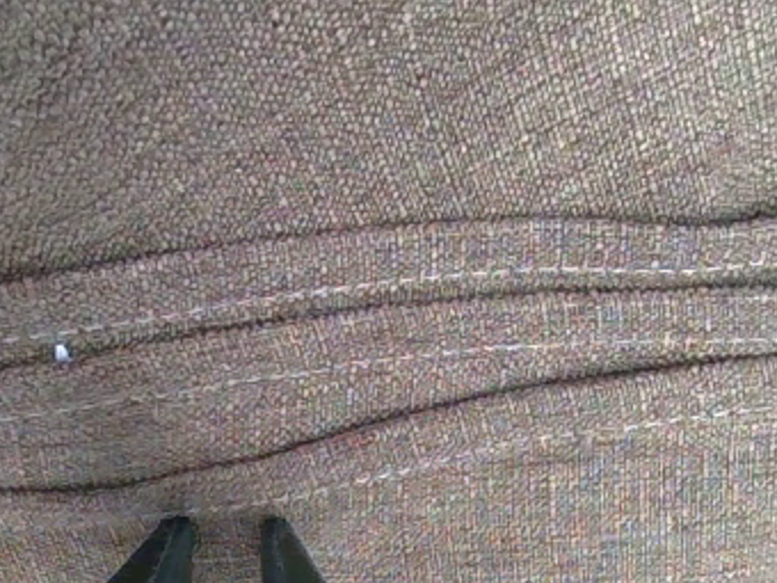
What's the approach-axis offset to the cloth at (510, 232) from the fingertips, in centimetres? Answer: I'd say 1.6 cm.
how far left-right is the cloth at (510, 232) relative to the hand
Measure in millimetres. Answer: Roughly 40 mm right for the cloth at (510, 232).
